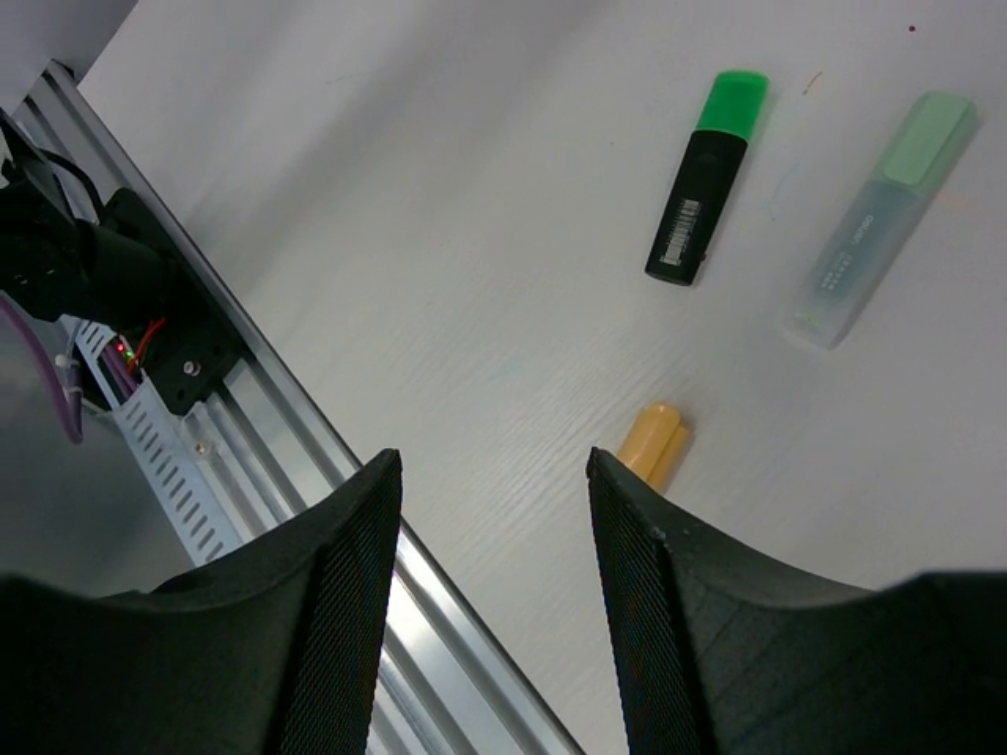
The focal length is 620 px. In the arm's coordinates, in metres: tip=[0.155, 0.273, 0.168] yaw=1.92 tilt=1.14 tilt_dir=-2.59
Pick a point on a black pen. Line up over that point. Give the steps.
Black pen: at (705, 178)
Going straight down, the gripper lands at: (628, 492)
Gap right in the image ≈ 0.049 m
Gap up in the image ≈ 0.144 m
Image right, in the arm's axes = (cos(yaw), sin(yaw)) = (cos(1.92), sin(1.92)) = (-0.342, 0.940)
Image up, in the arm's axes = (-sin(yaw), cos(yaw)) = (-0.940, -0.342)
Move = gap right × image right + gap up × image up = 0.049 × (-0.342, 0.940) + 0.144 × (-0.940, -0.342) = (-0.152, -0.003) m
Goal = tip + move = (0.155, 0.273) + (-0.152, -0.003) = (0.003, 0.270) m
Length of the move = √((-0.152)² + (-0.003)²) = 0.152 m
Lined up before the move (within 0.02 m)? 0.152 ≥ 0.02, so no
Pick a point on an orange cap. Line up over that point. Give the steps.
Orange cap: at (650, 441)
Going straight down, the gripper lands at: (628, 492)
Gap right in the image ≈ 0.015 m
Gap up in the image ≈ 0.022 m
Image right, in the arm's axes = (cos(yaw), sin(yaw)) = (cos(1.92), sin(1.92)) = (-0.342, 0.940)
Image up, in the arm's axes = (-sin(yaw), cos(yaw)) = (-0.940, -0.342)
Move = gap right × image right + gap up × image up = 0.015 × (-0.342, 0.940) + 0.022 × (-0.940, -0.342) = (-0.026, 0.007) m
Goal = tip + move = (0.155, 0.273) + (-0.026, 0.007) = (0.129, 0.280) m
Length of the move = √((-0.026)² + 0.007²) = 0.027 m
Lined up before the move (within 0.02 m)? 0.027 ≥ 0.02, so no
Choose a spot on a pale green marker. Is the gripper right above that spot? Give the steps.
Pale green marker: at (874, 219)
Going straight down, the gripper lands at: (628, 492)
Gap right in the image ≈ 0.115 m
Gap up in the image ≈ 0.110 m
Image right, in the arm's axes = (cos(yaw), sin(yaw)) = (cos(1.92), sin(1.92)) = (-0.342, 0.940)
Image up, in the arm's axes = (-sin(yaw), cos(yaw)) = (-0.940, -0.342)
Move = gap right × image right + gap up × image up = 0.115 × (-0.342, 0.940) + 0.110 × (-0.940, -0.342) = (-0.143, 0.070) m
Goal = tip + move = (0.155, 0.273) + (-0.143, 0.070) = (0.012, 0.343) m
Length of the move = √((-0.143)² + 0.070²) = 0.159 m
Lined up (within 0.02 m)? 0.159 ≥ 0.02, so no
